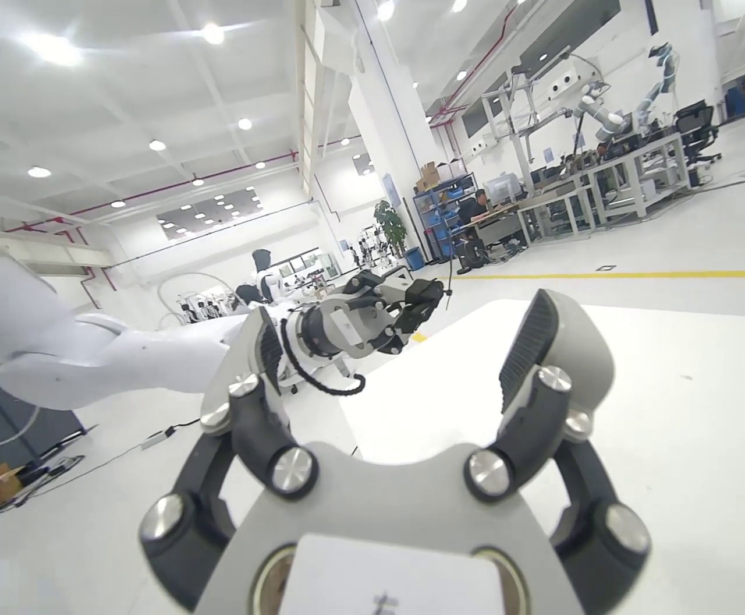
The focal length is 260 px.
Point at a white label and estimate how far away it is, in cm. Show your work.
Position in the image: (334, 575)
Edges: (290, 574), (497, 574)
Apparent size = 497 − 290 = 207 px
Physical size ≈ 3.6 cm
Depth = focal length × physical size / apparent size = 260 × 3.6 / 207 = 4.5 cm
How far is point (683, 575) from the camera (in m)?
0.194
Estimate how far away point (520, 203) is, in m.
3.577
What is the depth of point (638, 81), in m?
4.243
